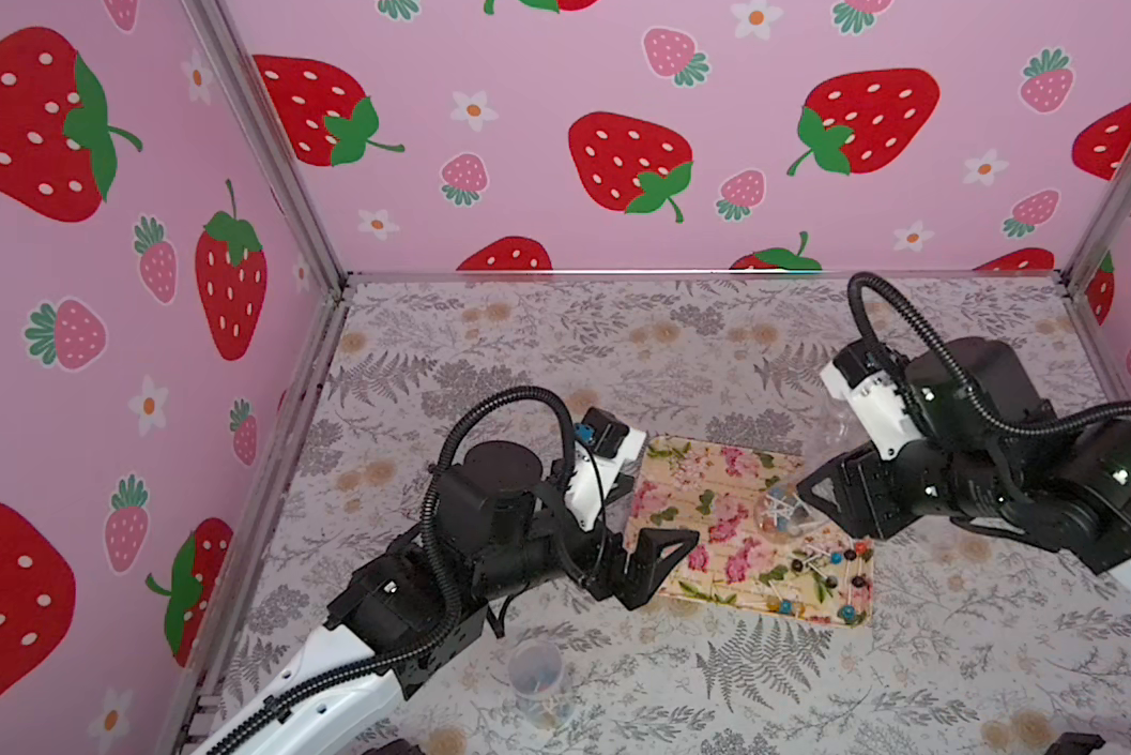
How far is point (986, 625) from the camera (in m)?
0.890
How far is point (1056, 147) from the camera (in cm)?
110.4
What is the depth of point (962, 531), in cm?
96.6
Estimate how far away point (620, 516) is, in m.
0.971
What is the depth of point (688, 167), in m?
1.133
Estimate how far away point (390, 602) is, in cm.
52.6
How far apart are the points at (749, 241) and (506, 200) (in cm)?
37.4
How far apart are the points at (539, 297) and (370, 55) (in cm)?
41.2
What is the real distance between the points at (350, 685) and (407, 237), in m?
0.862
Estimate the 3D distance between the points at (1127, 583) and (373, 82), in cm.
98.8
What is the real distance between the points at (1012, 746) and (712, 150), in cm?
81.0
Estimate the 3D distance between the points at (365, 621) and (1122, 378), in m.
1.110
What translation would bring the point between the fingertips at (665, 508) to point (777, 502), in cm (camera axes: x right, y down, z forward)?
10.8, 0.2, 3.7
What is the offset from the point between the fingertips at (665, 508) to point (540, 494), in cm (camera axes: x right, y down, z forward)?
-8.8, -4.2, -16.2
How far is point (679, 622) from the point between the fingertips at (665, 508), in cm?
24.4
